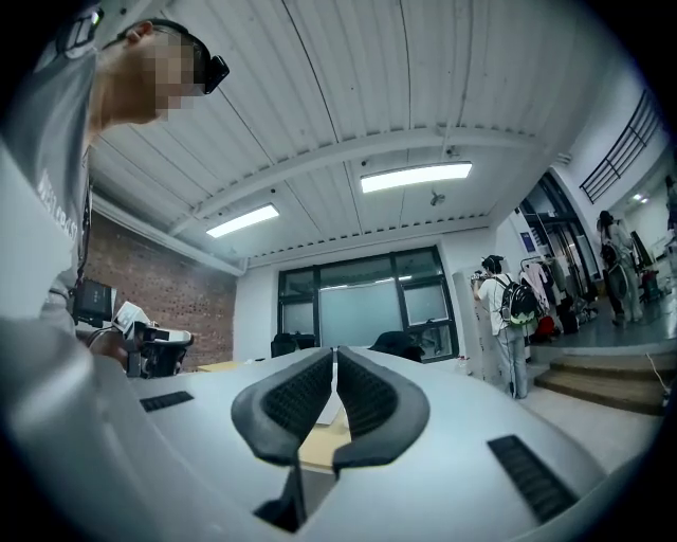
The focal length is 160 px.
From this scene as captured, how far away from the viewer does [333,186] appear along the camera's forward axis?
1.971m

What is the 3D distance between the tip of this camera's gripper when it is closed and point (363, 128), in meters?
1.836

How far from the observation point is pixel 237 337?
10.759 feet

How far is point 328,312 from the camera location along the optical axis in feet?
10.808

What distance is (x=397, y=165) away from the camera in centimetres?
166.1

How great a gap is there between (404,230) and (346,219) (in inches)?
47.63

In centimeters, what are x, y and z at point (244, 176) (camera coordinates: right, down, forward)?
(-111.2, -112.9, 162.4)

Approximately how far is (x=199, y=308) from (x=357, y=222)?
11.748 feet

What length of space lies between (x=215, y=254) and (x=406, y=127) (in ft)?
14.437

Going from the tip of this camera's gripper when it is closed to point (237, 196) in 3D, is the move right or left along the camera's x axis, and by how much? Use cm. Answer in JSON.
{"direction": "left", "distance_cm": 119.7}

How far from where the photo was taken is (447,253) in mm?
2687

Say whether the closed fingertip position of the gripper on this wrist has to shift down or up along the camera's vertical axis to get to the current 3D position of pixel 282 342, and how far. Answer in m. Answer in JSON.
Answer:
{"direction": "down", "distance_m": 1.372}

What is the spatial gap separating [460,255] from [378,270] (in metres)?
1.684

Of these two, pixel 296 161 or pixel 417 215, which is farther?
pixel 417 215

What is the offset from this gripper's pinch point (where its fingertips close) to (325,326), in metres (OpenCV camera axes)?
(-0.226, 1.148, 3.108)

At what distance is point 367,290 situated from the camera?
10.663 feet

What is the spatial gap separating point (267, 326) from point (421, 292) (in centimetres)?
331.6

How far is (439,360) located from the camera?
2453mm

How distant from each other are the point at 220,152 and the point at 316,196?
4.301 ft

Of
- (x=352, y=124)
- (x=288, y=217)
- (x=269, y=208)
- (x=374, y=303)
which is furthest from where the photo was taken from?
(x=374, y=303)

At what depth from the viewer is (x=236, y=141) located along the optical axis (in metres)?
1.198

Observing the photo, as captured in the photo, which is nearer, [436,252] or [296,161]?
[296,161]

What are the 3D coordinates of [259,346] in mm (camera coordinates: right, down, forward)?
(-1684, 1705, 3108)

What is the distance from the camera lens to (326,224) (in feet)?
9.150

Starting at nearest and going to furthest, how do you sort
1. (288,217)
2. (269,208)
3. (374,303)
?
(269,208), (288,217), (374,303)

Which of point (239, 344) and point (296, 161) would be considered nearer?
point (296, 161)

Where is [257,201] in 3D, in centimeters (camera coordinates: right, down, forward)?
(-113.9, -97.5, 207.0)
